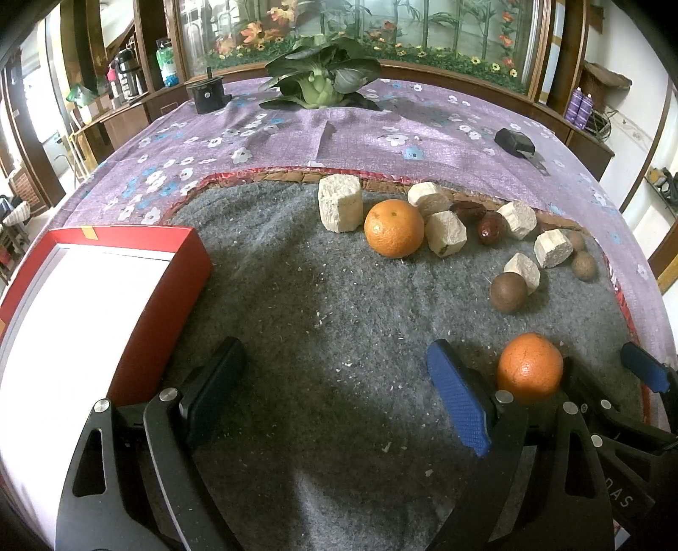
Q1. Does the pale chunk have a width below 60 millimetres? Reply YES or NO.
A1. YES

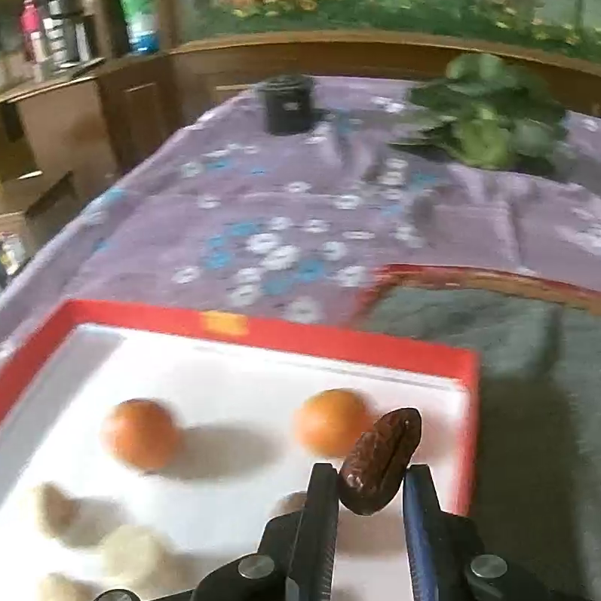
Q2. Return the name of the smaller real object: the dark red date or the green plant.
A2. the dark red date

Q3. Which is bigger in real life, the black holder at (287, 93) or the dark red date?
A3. the black holder

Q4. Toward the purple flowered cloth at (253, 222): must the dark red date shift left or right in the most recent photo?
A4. left

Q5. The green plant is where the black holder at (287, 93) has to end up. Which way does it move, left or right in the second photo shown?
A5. right

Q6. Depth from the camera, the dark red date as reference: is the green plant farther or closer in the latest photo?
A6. farther

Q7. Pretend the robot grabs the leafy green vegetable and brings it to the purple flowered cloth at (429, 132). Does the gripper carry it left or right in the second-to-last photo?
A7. right

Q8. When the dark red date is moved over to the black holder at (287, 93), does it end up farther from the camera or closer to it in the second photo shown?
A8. farther

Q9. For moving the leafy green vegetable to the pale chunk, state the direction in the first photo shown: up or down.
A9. down

